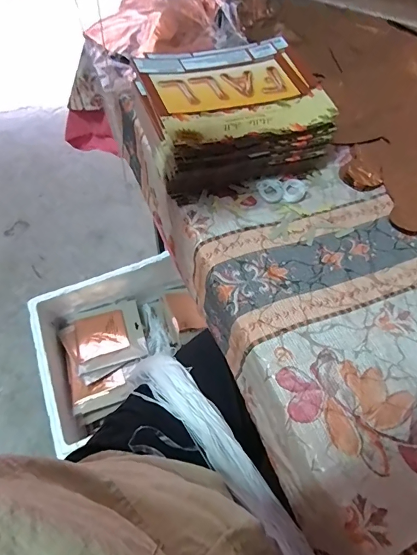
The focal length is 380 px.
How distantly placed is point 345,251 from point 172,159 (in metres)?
0.216

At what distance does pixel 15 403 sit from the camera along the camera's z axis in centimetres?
101.3

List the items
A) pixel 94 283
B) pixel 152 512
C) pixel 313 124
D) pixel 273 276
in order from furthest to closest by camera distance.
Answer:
1. pixel 94 283
2. pixel 313 124
3. pixel 273 276
4. pixel 152 512

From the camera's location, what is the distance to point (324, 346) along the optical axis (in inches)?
14.25

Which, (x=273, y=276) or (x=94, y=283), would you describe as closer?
(x=273, y=276)

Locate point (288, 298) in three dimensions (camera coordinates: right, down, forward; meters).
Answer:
(0.081, 0.021, 0.386)

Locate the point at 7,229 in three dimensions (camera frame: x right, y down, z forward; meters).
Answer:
(-0.694, -0.167, 1.307)

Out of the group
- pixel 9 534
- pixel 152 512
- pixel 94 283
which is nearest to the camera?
pixel 9 534

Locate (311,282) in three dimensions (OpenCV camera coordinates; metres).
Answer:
(0.109, 0.005, 0.399)

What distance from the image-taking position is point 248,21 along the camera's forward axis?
0.570 metres

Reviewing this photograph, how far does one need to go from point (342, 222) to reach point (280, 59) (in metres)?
0.230

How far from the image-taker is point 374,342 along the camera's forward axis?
14.51 inches

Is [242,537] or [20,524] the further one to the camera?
[242,537]

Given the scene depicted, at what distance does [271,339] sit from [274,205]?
0.556 ft

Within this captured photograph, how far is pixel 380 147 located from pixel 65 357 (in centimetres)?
79.6

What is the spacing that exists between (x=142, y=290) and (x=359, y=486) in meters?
0.789

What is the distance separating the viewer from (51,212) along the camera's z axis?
1353 millimetres

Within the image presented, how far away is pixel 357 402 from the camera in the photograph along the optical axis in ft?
1.108

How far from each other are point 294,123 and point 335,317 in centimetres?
22.6

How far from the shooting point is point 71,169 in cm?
144.0

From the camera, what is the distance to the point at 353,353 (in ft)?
1.183

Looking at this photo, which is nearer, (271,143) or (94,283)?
(271,143)

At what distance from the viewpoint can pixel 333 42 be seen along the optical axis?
1.878 feet
